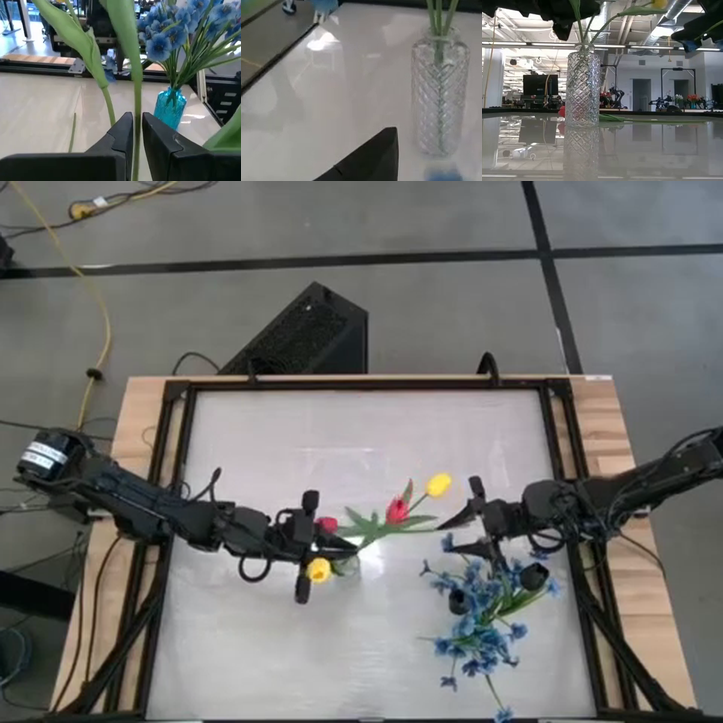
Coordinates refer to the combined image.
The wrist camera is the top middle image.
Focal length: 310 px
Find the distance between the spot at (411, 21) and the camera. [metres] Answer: 0.60
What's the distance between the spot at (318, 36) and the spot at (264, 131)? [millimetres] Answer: 245
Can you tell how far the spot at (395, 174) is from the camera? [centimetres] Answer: 9
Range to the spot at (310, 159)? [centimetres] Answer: 34
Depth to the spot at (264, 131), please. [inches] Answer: 15
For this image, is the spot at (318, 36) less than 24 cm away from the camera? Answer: no
